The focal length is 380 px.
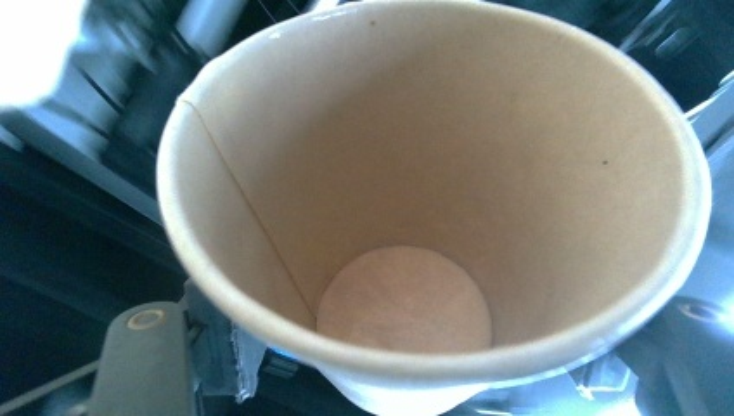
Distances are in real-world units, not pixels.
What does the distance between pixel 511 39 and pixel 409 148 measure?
0.164 feet

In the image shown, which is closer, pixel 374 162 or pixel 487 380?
pixel 487 380

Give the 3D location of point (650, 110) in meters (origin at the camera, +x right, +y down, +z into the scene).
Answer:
(0.052, -0.018, 0.068)

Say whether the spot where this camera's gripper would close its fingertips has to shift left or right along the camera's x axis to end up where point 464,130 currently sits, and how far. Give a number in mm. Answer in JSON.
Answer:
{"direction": "right", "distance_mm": 21}

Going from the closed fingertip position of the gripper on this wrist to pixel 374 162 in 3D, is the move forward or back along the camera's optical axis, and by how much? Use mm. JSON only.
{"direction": "forward", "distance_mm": 22}

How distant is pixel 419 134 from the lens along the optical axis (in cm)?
12.2

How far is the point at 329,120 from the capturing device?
10.7cm

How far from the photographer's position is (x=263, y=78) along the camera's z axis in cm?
8.5

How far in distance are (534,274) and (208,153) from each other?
3.66 inches

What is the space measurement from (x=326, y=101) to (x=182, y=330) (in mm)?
65

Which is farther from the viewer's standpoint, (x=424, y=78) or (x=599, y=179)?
(x=424, y=78)

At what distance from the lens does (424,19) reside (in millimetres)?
90

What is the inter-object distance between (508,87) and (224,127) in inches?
2.68

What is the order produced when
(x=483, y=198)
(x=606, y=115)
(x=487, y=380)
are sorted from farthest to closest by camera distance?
(x=483, y=198)
(x=606, y=115)
(x=487, y=380)

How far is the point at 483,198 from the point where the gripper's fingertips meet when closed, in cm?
3.7

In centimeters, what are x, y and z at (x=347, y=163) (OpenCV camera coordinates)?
(-0.7, -1.5, 12.9)

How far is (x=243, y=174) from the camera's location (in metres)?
0.089

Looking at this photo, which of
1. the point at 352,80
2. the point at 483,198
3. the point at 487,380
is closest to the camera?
the point at 487,380

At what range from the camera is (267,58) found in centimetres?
8.3

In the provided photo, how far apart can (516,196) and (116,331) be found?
102 millimetres

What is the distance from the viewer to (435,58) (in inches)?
3.78

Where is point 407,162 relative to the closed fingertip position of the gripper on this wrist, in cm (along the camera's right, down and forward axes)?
(0.6, -2.3, 2.3)

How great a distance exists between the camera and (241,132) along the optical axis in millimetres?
85

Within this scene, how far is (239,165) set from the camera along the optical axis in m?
0.087

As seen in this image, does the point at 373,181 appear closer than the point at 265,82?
No

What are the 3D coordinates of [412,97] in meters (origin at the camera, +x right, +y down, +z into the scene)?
(0.013, -0.032, 0.109)
